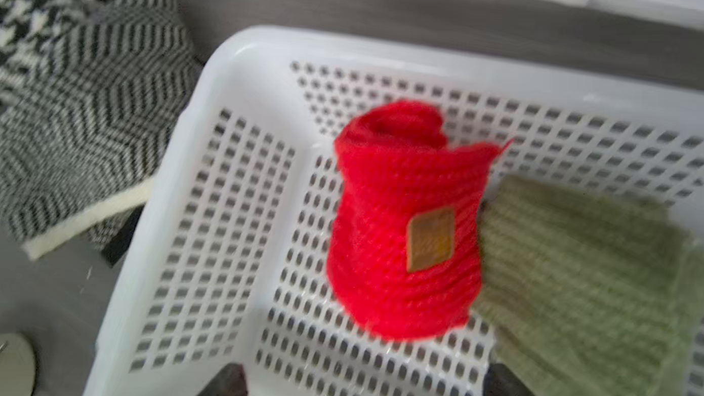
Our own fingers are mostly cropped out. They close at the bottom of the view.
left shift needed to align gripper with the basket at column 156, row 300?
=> yes
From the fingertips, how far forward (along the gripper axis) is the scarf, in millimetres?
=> Looks like 96 mm.
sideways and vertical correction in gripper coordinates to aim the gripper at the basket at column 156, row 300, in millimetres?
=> Move the gripper 135 mm left and 62 mm down.
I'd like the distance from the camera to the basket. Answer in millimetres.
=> I'd estimate 205 mm.
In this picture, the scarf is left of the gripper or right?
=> For the scarf, it's right.
